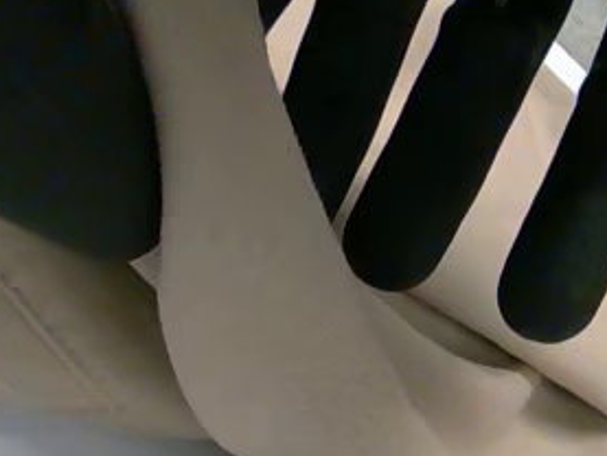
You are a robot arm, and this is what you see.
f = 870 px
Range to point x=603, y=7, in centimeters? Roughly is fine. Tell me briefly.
The estimated depth of point x=603, y=7 from the camera is 72 centimeters.
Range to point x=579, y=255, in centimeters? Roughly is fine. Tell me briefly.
The estimated depth of point x=579, y=255 from the camera is 12 centimeters.
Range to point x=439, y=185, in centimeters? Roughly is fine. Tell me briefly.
The estimated depth of point x=439, y=185 from the camera is 13 centimeters.
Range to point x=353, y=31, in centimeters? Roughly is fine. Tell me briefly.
The estimated depth of point x=353, y=31 from the camera is 14 centimeters.
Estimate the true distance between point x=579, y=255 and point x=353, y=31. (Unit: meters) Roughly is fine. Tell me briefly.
In the real scene, point x=579, y=255 and point x=353, y=31 are separated by 0.05 meters, point to point.
